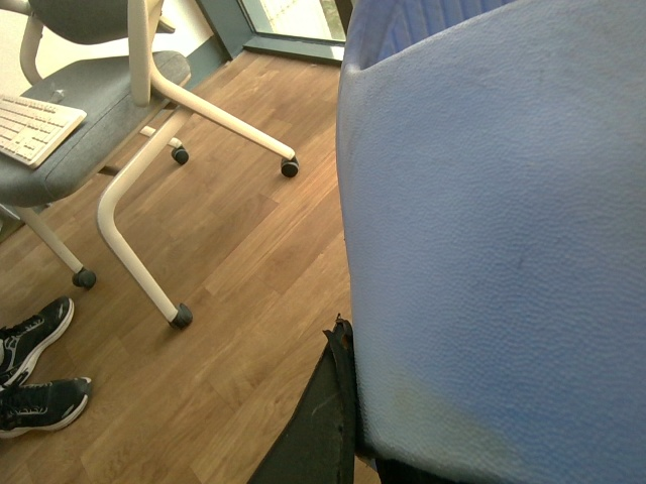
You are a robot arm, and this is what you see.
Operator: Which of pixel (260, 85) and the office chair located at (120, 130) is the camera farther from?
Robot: I'd go with pixel (260, 85).
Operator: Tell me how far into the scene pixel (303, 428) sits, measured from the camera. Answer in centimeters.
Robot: It's 6.3 cm away.
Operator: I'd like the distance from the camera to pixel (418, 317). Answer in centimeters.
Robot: Approximately 6.6 cm.
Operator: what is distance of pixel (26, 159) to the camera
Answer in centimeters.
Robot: Close to 57.9 cm.
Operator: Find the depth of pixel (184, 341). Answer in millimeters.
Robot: Maybe 847 mm.
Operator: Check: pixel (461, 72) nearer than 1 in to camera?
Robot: no
